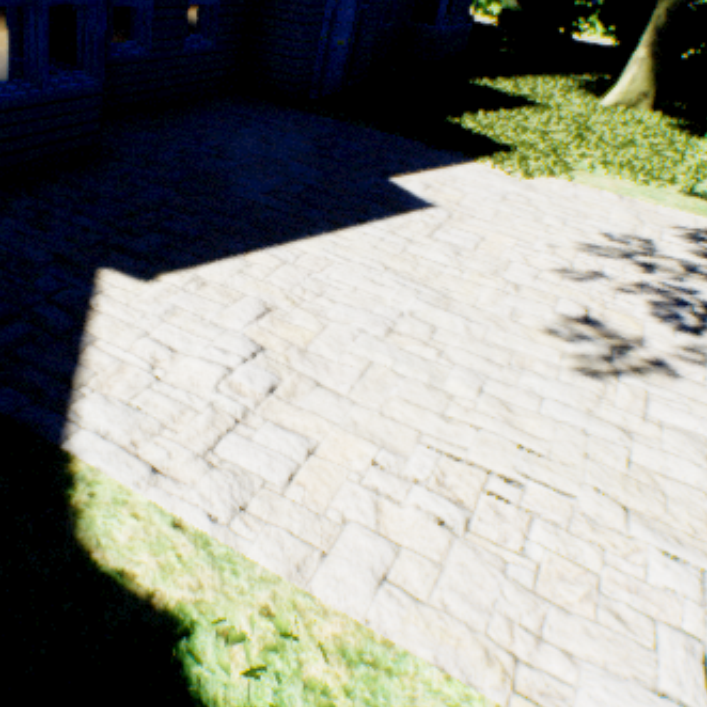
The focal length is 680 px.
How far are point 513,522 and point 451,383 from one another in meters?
1.46

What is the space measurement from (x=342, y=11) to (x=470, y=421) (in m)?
11.9

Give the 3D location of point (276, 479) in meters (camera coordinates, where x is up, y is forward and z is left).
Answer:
(-0.78, 4.38, 0.52)

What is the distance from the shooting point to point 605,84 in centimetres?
2367

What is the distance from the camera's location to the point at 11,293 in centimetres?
542

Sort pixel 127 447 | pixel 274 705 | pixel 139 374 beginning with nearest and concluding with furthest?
pixel 274 705 → pixel 127 447 → pixel 139 374

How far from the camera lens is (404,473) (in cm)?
474

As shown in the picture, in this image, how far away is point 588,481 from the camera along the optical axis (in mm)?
5140

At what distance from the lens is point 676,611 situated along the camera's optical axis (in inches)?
170

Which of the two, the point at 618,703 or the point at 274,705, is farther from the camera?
the point at 618,703

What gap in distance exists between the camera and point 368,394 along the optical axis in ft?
17.7

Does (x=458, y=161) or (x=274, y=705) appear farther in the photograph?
(x=458, y=161)

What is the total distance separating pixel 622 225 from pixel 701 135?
9346 millimetres

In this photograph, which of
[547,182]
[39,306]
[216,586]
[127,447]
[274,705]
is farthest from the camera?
[547,182]

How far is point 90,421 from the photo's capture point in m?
4.38

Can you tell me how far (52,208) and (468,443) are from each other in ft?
16.5

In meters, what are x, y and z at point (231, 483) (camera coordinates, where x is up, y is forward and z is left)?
(-0.80, 4.25, 0.78)

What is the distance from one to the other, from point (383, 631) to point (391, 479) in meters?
1.14

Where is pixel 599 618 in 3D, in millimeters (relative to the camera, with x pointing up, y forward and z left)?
(-1401, 4137, -1263)

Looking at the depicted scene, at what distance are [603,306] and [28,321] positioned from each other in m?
5.82

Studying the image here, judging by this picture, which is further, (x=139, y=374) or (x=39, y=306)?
(x=39, y=306)

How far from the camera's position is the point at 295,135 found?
11.4 meters

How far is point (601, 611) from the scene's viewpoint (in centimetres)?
418
